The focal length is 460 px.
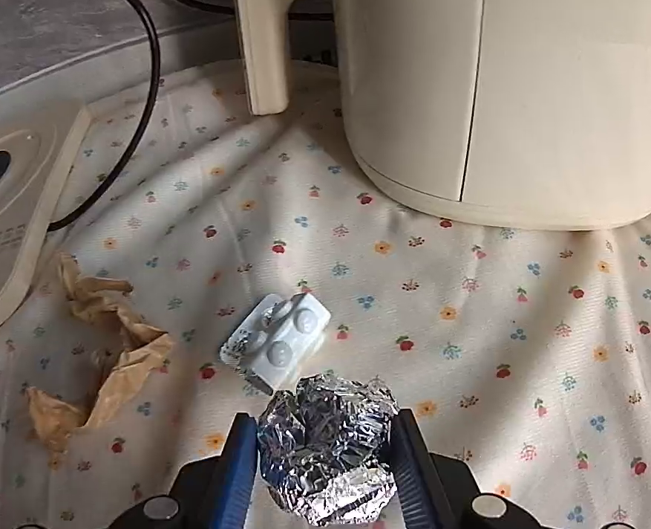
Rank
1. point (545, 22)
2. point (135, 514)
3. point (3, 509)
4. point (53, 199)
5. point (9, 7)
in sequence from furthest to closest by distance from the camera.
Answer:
point (9, 7), point (53, 199), point (3, 509), point (545, 22), point (135, 514)

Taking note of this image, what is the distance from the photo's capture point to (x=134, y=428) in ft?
0.61

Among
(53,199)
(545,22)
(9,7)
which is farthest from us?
(9,7)

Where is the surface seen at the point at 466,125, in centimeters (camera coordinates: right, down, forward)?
(5.9, -6.0, 18.1)

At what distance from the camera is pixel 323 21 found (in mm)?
342

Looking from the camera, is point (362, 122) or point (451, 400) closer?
point (451, 400)

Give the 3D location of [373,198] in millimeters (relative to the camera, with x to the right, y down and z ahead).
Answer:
(27, -37, 250)

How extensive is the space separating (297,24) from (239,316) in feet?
0.88

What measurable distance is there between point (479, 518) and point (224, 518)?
47mm

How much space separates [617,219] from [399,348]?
142mm

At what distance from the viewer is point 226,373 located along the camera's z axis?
192 mm

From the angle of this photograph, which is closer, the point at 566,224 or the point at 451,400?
the point at 451,400

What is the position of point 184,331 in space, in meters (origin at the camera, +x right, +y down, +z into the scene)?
(-0.069, 0.032, 0.215)

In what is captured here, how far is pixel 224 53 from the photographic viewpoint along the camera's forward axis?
36.4 cm

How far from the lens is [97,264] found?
0.24 metres

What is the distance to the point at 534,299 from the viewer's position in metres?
0.20

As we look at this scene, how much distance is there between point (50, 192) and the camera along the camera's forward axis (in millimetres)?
267

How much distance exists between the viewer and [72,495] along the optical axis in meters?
0.17

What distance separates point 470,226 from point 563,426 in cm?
11.2

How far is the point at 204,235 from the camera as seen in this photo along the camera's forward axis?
0.25m

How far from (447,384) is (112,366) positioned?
0.14 metres

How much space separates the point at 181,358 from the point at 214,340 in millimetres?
20

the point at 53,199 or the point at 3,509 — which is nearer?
the point at 3,509
